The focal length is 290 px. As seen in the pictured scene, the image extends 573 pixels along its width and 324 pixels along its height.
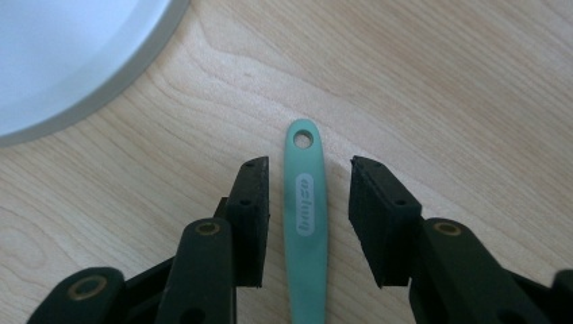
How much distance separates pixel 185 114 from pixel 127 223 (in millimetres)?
54

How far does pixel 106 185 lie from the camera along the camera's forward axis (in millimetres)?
127

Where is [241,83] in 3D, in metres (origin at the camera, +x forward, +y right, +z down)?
(0.128, -0.019, -0.034)

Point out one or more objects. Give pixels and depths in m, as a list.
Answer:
- teal utensil handle (306, 203): 0.119 m

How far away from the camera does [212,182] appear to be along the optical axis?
12.6 cm

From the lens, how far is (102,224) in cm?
12.6

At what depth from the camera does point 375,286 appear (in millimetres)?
123

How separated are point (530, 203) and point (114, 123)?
0.182m

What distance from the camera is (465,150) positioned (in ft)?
0.408

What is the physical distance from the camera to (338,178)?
0.410ft

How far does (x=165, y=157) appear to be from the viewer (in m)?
0.127

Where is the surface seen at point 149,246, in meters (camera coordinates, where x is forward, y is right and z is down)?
(0.125, -0.059, 0.036)

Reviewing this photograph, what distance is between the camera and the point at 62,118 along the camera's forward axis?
0.402 ft

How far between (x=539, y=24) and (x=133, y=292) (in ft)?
0.585

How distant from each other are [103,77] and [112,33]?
19 millimetres
